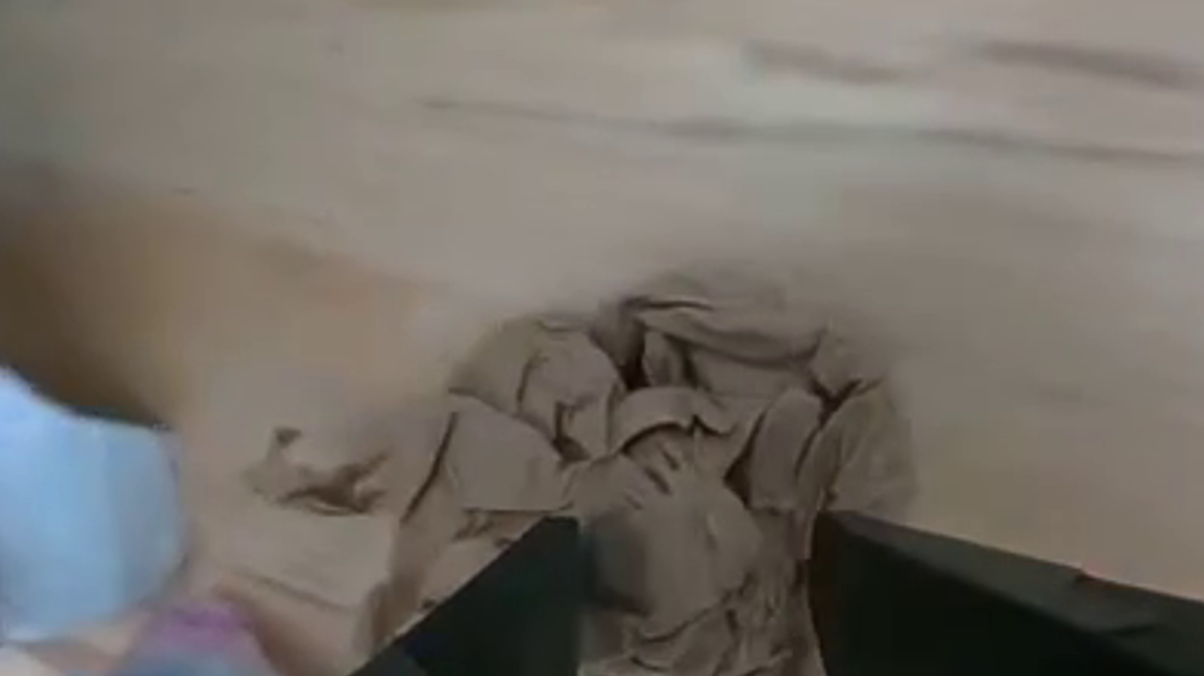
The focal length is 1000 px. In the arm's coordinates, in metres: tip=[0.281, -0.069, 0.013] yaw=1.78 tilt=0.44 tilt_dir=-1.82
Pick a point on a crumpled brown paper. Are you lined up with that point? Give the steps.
Crumpled brown paper: at (658, 514)
Going straight down, the gripper lands at: (706, 539)
Gap right in the picture: about -0.006 m
Gap up in the picture: about 0.002 m
Picture right, in the arm's axes = (cos(yaw), sin(yaw)) = (cos(1.78), sin(1.78)) = (-0.208, 0.978)
Picture up, in the arm's axes = (-sin(yaw), cos(yaw)) = (-0.978, -0.208)
Move = gap right * picture right + gap up * picture up = -0.006 * (-0.208, 0.978) + 0.002 * (-0.978, -0.208) = (-0.001, -0.006) m
Goal = tip + move = (0.281, -0.069) + (-0.001, -0.006) = (0.280, -0.075) m
Length of the move = sqrt((-0.001)^2 + (-0.006)^2) = 0.006 m
Lined up (within 0.02 m)? 0.006 < 0.02, so yes
